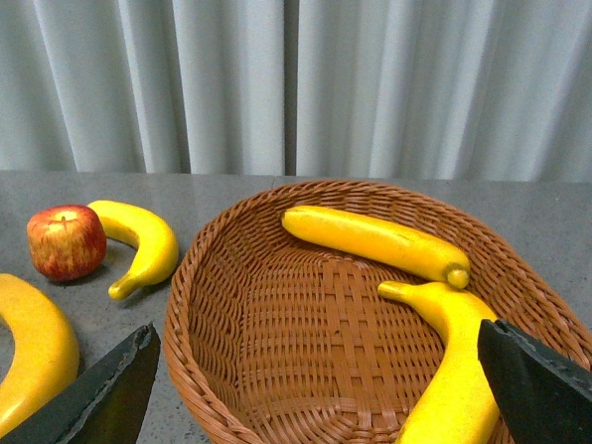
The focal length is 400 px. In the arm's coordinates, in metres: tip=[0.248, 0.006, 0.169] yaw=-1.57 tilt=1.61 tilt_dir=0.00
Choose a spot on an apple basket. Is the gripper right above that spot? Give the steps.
Apple basket: pixel (301, 371)
Going straight down, the gripper lands: below the picture
Offset right in the picture ≈ 0.008 m
Offset up in the picture ≈ 0.122 m
Picture right, in the arm's axes = (cos(yaw), sin(yaw)) = (cos(-1.57), sin(-1.57)) = (0.001, -1.000)
Picture up, in the arm's axes = (-sin(yaw), cos(yaw)) = (1.000, 0.001)
Move = offset right × picture right + offset up × picture up = 0.008 × (0.001, -1.000) + 0.122 × (1.000, 0.001) = (0.122, -0.008) m
New position = tip + move = (0.248, 0.006) + (0.122, -0.008) = (0.370, -0.002) m
Distance to move = √(0.122² + (-0.008)²) = 0.122 m
Lined up (within 0.02 m)? 0.122 ≥ 0.02, so no
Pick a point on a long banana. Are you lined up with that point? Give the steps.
Long banana: pixel (447, 429)
Going straight down, the gripper lands: below the picture
Offset right in the picture ≈ 0.073 m
Offset up in the picture ≈ 0.047 m
Picture right, in the arm's axes = (cos(yaw), sin(yaw)) = (cos(-1.57), sin(-1.57)) = (0.001, -1.000)
Picture up, in the arm's axes = (-sin(yaw), cos(yaw)) = (1.000, 0.001)
Move = offset right × picture right + offset up × picture up = 0.073 × (0.001, -1.000) + 0.047 × (1.000, 0.001) = (0.047, -0.073) m
New position = tip + move = (0.248, 0.006) + (0.047, -0.073) = (0.295, -0.067) m
Distance to move = √(0.047² + (-0.073)²) = 0.087 m
Lined up (within 0.02 m)? 0.087 ≥ 0.02, so no
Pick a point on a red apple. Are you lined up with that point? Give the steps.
Red apple: pixel (66, 233)
Going straight down, the gripper lands: below the picture
Offset right in the picture ≈ -0.199 m
Offset up in the picture ≈ 0.241 m
Picture right, in the arm's axes = (cos(yaw), sin(yaw)) = (cos(-1.57), sin(-1.57)) = (0.001, -1.000)
Picture up, in the arm's axes = (-sin(yaw), cos(yaw)) = (1.000, 0.001)
Move = offset right × picture right + offset up × picture up = -0.199 × (0.001, -1.000) + 0.241 × (1.000, 0.001) = (0.241, 0.199) m
New position = tip + move = (0.248, 0.006) + (0.241, 0.199) = (0.489, 0.205) m
Distance to move = √(0.241² + 0.199²) = 0.313 m
Lined up (within 0.02 m)? 0.313 ≥ 0.02, so no
